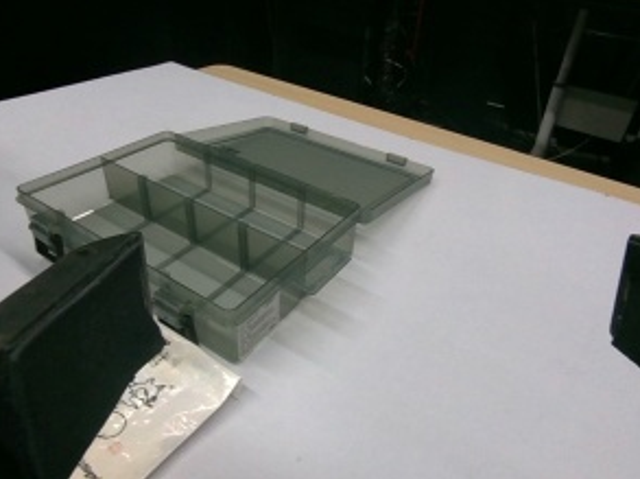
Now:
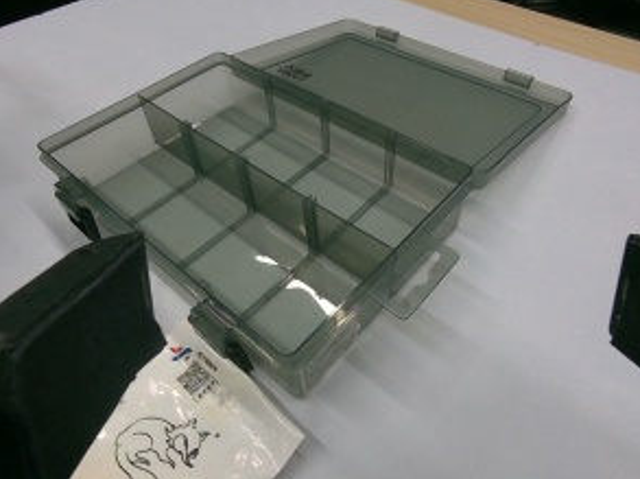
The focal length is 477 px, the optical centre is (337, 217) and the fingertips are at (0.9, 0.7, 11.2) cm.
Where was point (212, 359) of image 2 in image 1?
[167, 337]
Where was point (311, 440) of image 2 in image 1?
[244, 389]
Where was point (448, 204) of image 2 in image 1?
[343, 226]
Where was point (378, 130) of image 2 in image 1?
[293, 183]
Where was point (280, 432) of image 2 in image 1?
[221, 378]
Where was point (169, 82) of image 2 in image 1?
[127, 149]
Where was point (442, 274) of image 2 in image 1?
[339, 268]
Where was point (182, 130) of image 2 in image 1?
[139, 182]
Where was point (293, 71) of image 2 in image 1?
[225, 149]
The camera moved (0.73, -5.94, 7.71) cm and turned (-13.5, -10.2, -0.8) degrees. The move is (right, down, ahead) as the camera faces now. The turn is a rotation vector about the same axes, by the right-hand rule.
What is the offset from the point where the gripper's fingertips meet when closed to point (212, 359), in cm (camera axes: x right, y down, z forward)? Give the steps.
Match in image 1: (167, 337)
Lens distortion: small
With the camera's turn undone = (167, 337) rotated by (13.5, 10.2, 0.8) degrees = (261, 218)
Parallax in y = 218 − 359 = -141 px
Pixels from centre = 218 − 217 = 1 px
Depth = (focal length × move down − pixels from centre × move ahead) ÷ parallax = (477 × (-5.94) − 1 × 7.71) ÷ (-141) = (-2833.38 − 7.71) ÷ (-141) = -2841.09 ÷ (-141) = 20.1 cm
Right of the camera = (x − centre x) × depth ÷ focal length = (212 − 337) × 20.1 ÷ 477 = -5.3 cm
Down from the camera = (y − centre y) × depth ÷ focal length = (359 − 217) × 20.1 ÷ 477 = 6.0 cm
From the fingertips = (right, down, depth) − fingertips = (-5.3, 6.0, 20.1) − (0.9, 0.7, 11.2) = (-6.2, 5.3, 8.9) cm
Between the fingers? no
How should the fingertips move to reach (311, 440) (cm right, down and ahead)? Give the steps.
Match in image 1: (244, 389)
Lens distortion: small
With the camera's turn undone = (244, 389) rotated by (13.5, 10.2, 0.8) degrees = (332, 267)
Parallax in y = 267 − 440 = -173 px
Pixels from centre = 267 − 217 = 50 px
Depth = (focal length × move down − pixels from centre × move ahead) ÷ parallax = (477 × (-5.94) − 50 × 7.71) ÷ (-173) = (-2833.38 − 385.5) ÷ (-173) = -3218.88 ÷ (-173) = 18.6 cm
Right of the camera = (x − centre x) × depth ÷ focal length = (311 − 337) × 18.6 ÷ 477 = -1.0 cm
Down from the camera = (y − centre y) × depth ÷ focal length = (440 − 217) × 18.6 ÷ 477 = 8.7 cm
From the fingertips = (right, down, depth) − fingertips = (-1.0, 8.7, 18.6) − (0.9, 0.7, 11.2) = (-1.9, 8.0, 7.4) cm
Between the fingers? no
